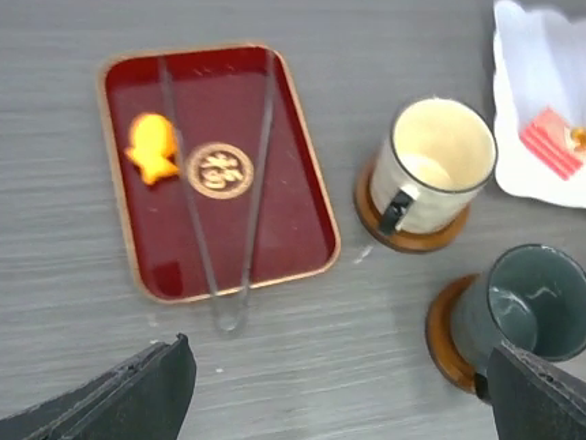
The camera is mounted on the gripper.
Reading the image from left to right, which do you come to first, the cream mug seen at (x=438, y=157) or the dark green mug seen at (x=534, y=300)?
the cream mug
If a box is put right beside the cream mug seen at (x=438, y=157) on its right-hand side in the picture, is it horizontally closer to the dark green mug seen at (x=534, y=300) than the cream mug seen at (x=438, y=157) is?
yes
